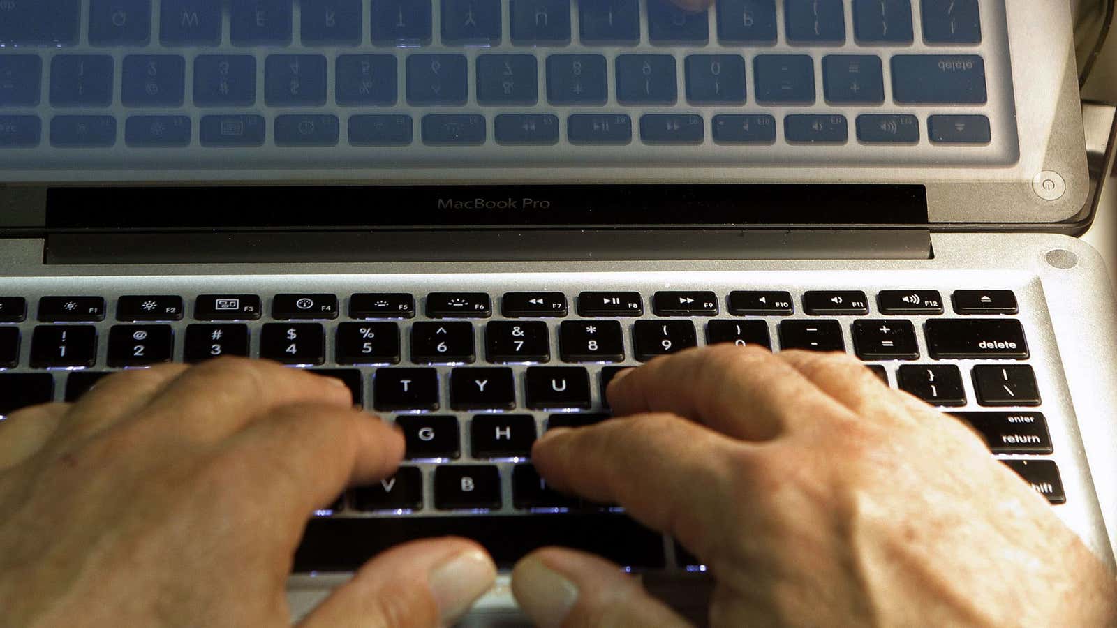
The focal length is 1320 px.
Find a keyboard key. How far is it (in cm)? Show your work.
Position in the image: (485, 531)
Edge pixels: (304, 538), (662, 538)
Size in pixels = 662 - 304 = 358 px
True size ≈ 8.4 cm
Distance = focal length × true size / size in pixels = 1320 × 8.4 / 358 = 31.0 cm
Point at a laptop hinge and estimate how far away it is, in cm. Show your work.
Position in the image: (467, 247)
Edge pixels: (52, 247), (930, 241)
Size in pixels = √((930 - 52)² + (247 - 241)²) = 878 px
True size ≈ 23.9 cm
Distance = focal length × true size / size in pixels = 1320 × 23.9 / 878 = 35.9 cm
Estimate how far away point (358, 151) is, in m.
0.359
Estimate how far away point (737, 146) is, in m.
0.363
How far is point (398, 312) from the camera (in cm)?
34.3
